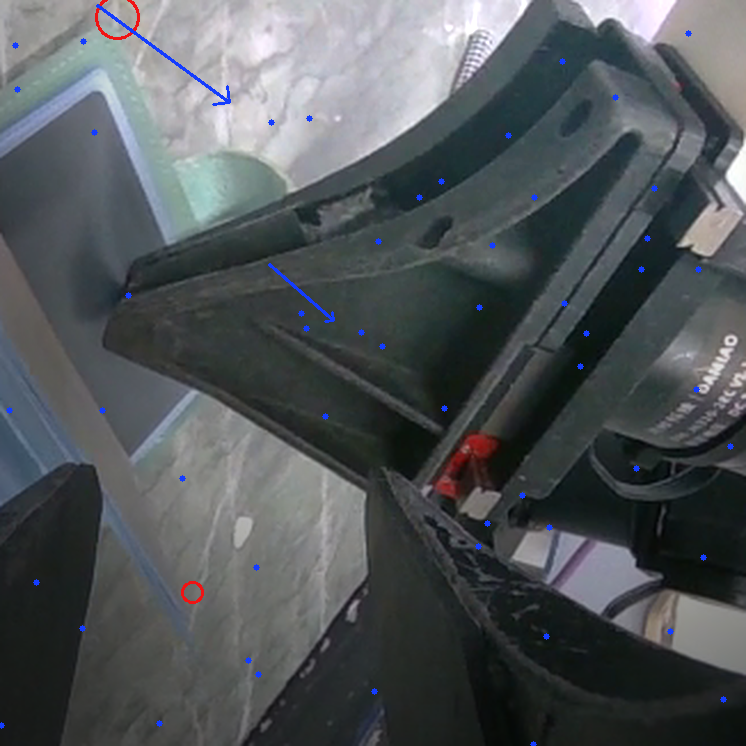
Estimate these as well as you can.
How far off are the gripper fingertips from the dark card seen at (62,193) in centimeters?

About 9.9 cm straight-line.

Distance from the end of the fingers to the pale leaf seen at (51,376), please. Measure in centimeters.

That's about 8.8 cm.

